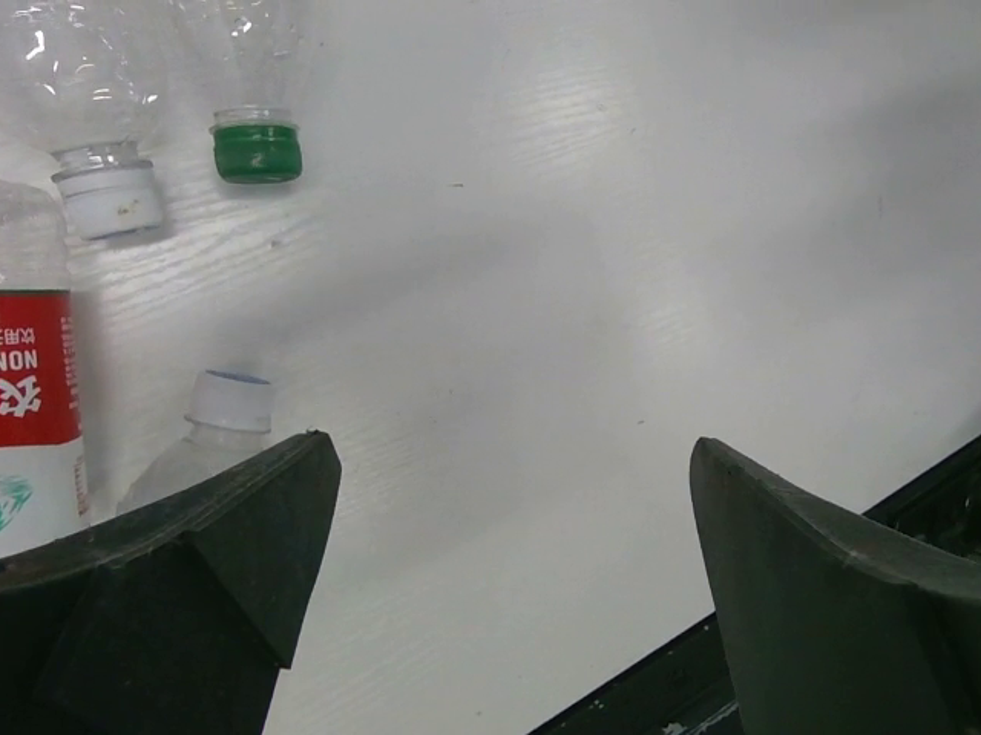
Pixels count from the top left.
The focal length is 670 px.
- Would the green cap at pixel (258, 152) appear on the left or right if this photo were shown unmirrored?
- left
- After img = np.flipud(img), which side of the green cap at pixel (258, 152) is the bottle at pixel (60, 62) on, left or right?
- left
- Splitting the image down the middle and listing items per half, on which half's list, left or right, does the white cap at pixel (232, 401) appear?
- left
- Moving rightward in the image from the white cap at pixel (232, 401), is the gripper heading toward or away from the bottle at pixel (60, 62)?
- away from
